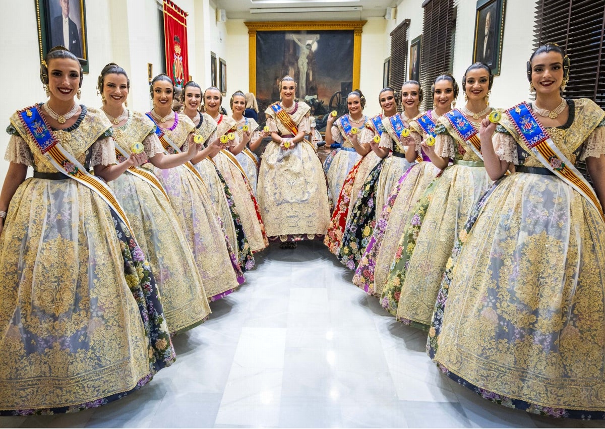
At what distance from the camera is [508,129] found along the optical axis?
2.22 metres

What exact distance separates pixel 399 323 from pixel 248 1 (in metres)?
8.34

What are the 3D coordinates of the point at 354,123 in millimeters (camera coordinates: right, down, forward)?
(596, -1036, 5195)

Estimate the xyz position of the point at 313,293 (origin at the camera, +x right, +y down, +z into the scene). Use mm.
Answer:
(95, 661, 3797)

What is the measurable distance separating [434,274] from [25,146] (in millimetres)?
2304

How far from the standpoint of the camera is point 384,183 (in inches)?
151

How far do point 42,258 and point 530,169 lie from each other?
2.28 meters

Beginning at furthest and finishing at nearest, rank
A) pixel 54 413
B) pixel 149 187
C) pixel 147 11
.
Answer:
pixel 147 11 → pixel 149 187 → pixel 54 413

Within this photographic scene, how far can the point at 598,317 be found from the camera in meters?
2.00

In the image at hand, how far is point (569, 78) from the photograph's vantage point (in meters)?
3.04

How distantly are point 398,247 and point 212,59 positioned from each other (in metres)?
6.87

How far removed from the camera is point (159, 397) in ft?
7.68

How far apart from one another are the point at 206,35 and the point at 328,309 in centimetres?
621

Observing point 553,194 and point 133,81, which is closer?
point 553,194

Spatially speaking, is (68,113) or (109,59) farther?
(109,59)

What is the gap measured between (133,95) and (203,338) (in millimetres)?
3044

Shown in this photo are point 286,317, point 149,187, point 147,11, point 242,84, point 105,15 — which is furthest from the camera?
point 242,84

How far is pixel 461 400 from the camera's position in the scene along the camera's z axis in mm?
2348

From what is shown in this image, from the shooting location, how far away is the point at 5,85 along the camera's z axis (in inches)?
119

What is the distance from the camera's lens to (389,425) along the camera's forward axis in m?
2.16

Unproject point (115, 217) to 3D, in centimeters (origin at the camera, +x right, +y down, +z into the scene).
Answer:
(-89, 1, 218)

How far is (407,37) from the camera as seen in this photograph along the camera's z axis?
27.9 feet

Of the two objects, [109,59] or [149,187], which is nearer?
[149,187]
